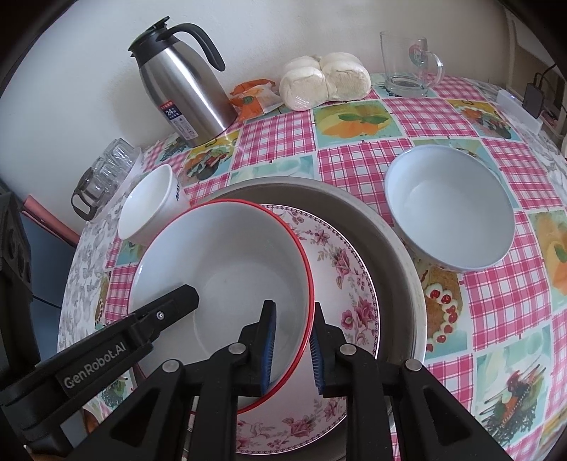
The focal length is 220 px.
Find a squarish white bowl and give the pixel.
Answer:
[149, 209]

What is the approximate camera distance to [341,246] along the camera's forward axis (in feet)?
0.447

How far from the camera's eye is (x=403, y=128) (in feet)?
0.742

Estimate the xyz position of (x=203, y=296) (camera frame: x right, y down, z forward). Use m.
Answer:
(-0.065, 0.036, 0.158)

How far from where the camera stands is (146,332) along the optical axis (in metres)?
0.100

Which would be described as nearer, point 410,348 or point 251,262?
point 410,348

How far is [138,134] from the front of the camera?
48.3 centimetres

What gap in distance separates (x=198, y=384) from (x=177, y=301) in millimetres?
79

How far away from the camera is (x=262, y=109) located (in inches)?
12.62

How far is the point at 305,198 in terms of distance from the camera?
0.161m

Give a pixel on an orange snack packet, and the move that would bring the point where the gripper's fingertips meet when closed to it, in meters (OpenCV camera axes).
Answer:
(255,98), offset (-0.056, -0.300, 0.179)

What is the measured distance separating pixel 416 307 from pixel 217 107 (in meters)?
0.426

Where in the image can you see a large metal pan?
[397,248]

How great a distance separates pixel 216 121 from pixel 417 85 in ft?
1.217

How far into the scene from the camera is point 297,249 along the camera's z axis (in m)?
0.097

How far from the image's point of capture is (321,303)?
5.74 inches

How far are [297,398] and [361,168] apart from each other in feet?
0.743

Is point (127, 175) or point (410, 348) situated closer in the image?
point (410, 348)

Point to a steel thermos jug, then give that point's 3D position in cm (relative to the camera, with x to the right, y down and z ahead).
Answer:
(184, 96), at (-17.7, -26.5, 27.5)

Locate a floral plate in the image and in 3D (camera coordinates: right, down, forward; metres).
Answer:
[347,277], at (0.038, 0.017, 0.134)

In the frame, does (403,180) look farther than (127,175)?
No

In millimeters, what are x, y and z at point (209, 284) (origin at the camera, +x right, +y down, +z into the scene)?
(-60, 27, 159)

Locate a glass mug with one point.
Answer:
(411, 64)
